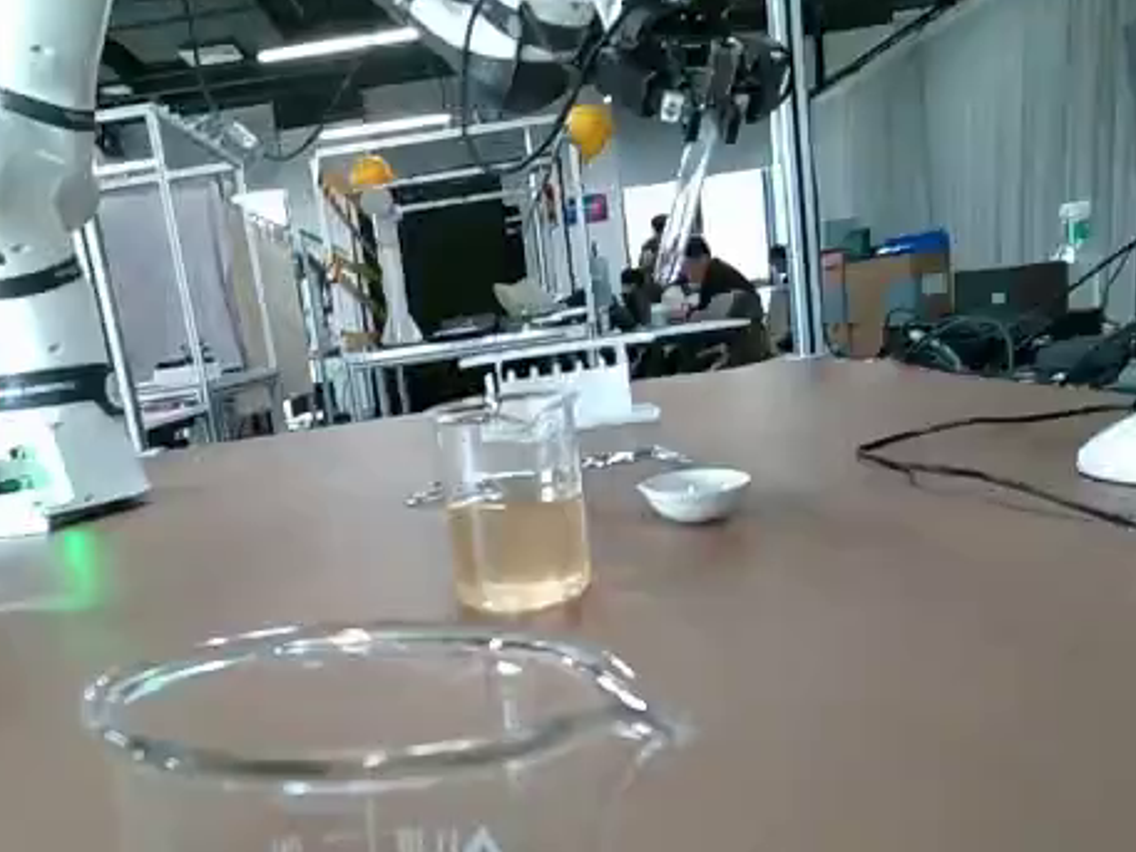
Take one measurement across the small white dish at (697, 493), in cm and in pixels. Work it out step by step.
Actual span ~ 5.8 cm
Edges: (645, 495), (742, 495)
Apparent span = 742 - 645 = 97 px
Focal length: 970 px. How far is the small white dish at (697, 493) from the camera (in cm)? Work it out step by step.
Distance = focal length * actual span / apparent span = 970 * 5.8 / 97 = 58.0 cm
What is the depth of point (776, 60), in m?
0.610
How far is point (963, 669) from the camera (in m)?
0.336
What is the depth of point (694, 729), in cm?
32.2
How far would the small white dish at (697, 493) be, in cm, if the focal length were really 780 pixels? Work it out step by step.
Distance = focal length * actual span / apparent span = 780 * 5.8 / 97 = 46.6 cm
